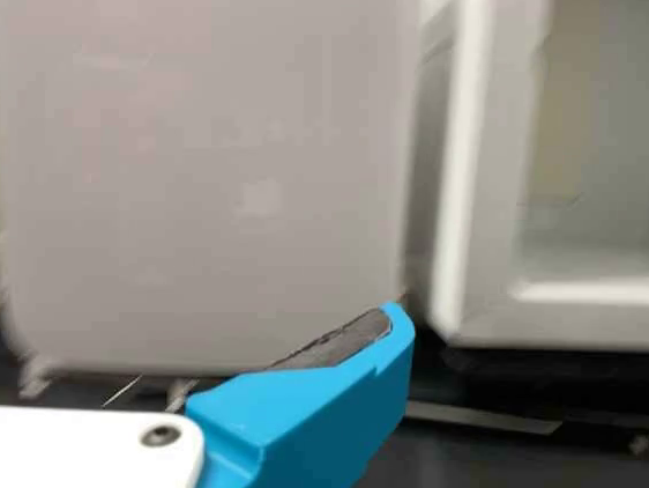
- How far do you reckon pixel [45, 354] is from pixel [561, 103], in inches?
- Around 23.2 in
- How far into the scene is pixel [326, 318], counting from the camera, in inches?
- Around 14.1 in
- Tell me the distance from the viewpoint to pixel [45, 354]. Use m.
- Around 0.379 m
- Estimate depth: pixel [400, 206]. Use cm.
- Around 34.3 cm
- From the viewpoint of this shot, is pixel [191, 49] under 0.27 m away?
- Nope
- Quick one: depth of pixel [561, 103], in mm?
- Around 618 mm
